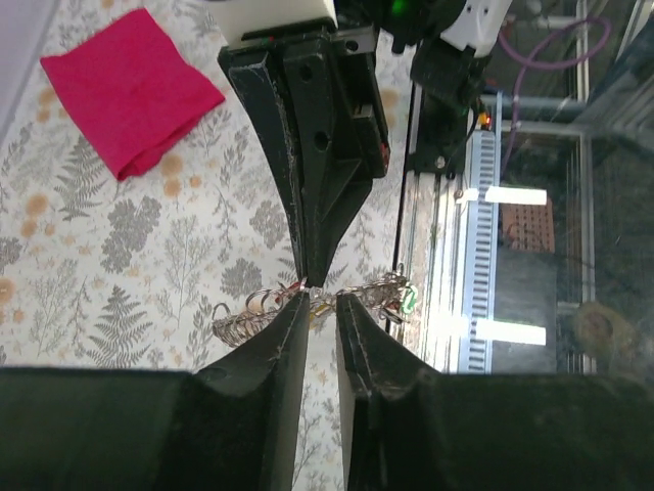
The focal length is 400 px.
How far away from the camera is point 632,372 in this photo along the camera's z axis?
46.8cm

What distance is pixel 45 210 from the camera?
64.4 cm

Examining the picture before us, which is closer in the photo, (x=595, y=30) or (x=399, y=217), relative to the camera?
(x=399, y=217)

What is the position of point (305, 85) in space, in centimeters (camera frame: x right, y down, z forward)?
(-1.2, -7.8, 18.6)

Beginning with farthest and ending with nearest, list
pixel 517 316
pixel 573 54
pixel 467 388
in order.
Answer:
pixel 573 54 > pixel 517 316 > pixel 467 388

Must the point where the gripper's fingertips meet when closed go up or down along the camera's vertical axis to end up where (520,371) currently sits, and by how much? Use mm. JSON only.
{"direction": "down", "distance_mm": 129}

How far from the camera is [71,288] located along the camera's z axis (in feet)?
1.963

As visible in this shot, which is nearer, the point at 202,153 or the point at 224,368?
the point at 224,368

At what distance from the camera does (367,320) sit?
11.0 centimetres

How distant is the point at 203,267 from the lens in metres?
0.579

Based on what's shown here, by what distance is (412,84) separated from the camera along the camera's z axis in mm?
621

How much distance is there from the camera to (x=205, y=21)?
71.3cm

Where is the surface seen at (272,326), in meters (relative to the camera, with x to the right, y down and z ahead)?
(-0.015, 0.020, 0.106)

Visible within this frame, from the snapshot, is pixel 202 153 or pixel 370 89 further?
pixel 202 153

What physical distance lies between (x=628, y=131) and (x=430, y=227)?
1.032 feet

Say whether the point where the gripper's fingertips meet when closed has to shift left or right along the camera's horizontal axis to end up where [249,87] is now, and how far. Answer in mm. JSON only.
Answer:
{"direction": "left", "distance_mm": 35}

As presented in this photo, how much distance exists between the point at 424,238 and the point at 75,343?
525 millimetres

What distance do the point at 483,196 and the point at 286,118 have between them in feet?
1.390

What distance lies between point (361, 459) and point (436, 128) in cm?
57.7

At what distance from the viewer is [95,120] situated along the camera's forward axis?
0.661 meters

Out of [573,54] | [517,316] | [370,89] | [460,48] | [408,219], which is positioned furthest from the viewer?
[573,54]

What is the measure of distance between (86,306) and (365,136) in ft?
1.791

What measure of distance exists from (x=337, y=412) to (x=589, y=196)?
1.452ft

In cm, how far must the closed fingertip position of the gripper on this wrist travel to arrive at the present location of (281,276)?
41.6

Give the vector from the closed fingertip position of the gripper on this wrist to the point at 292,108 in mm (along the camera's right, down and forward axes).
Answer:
(-15, -91, 53)

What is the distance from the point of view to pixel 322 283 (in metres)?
0.227

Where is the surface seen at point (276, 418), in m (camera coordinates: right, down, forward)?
(-0.009, 0.027, 0.065)
